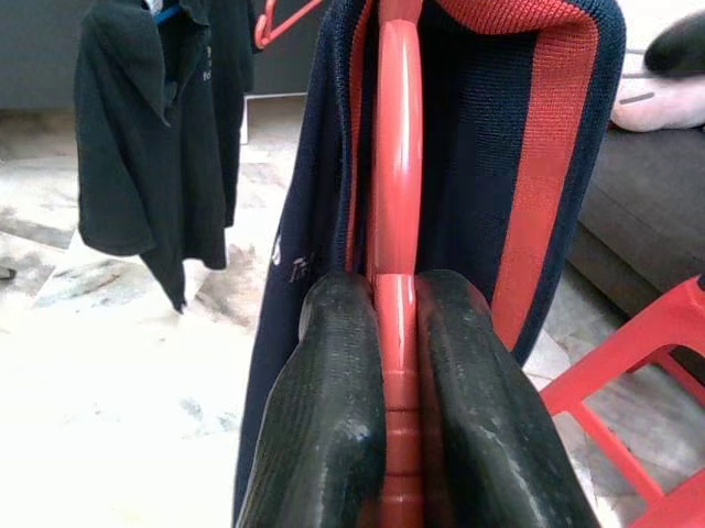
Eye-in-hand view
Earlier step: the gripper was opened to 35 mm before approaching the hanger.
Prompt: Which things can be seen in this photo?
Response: Hanging clothes, hangers, a stool, a grey sofa and gripper fingers

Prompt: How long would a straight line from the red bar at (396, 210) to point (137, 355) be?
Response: 95 cm

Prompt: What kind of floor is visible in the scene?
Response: A pale, marble-look floor

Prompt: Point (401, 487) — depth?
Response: 7 cm

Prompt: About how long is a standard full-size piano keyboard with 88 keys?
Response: About 1.2 metres

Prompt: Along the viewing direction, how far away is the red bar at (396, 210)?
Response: 8 cm

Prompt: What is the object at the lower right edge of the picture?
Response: It is a red stool, only partly in view.

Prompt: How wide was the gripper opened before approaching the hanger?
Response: The gripper was opened to 35 mm.

